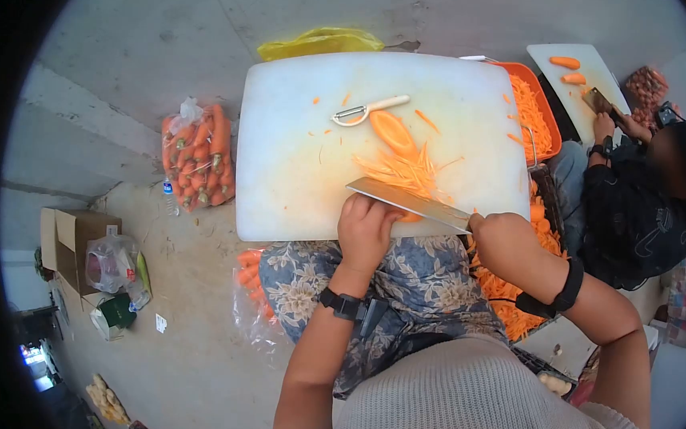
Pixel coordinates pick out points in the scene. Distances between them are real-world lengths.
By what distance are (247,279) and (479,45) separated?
105.9 cm

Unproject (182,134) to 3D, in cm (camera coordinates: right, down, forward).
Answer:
(-48.1, -23.1, 58.3)

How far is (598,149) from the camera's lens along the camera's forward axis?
14.73 inches

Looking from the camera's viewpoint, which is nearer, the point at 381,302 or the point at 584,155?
the point at 381,302

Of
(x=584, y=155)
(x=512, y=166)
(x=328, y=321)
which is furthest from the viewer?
(x=584, y=155)

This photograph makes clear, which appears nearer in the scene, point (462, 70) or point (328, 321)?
point (328, 321)

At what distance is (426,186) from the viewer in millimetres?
392

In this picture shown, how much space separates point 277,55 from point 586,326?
0.856 m

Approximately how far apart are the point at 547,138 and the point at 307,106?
0.653 m

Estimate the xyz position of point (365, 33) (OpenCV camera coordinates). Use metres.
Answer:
(0.044, -0.500, 0.542)

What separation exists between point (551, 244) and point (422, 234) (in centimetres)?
47.5

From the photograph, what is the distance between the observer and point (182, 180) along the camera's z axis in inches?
26.81

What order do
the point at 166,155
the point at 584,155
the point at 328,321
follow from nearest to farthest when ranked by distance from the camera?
the point at 328,321 < the point at 584,155 < the point at 166,155

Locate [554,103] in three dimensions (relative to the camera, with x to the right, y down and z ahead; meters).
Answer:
(0.651, -0.366, 0.496)

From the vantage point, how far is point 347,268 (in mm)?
364

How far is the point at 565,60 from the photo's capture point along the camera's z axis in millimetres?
417

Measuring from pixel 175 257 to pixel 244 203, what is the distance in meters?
0.745

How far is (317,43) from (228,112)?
14.53 inches

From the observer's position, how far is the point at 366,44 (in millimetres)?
525

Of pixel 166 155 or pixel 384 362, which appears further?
pixel 166 155

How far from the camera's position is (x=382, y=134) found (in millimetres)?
391

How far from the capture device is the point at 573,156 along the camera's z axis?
0.431 meters

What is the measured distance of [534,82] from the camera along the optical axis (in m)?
0.480
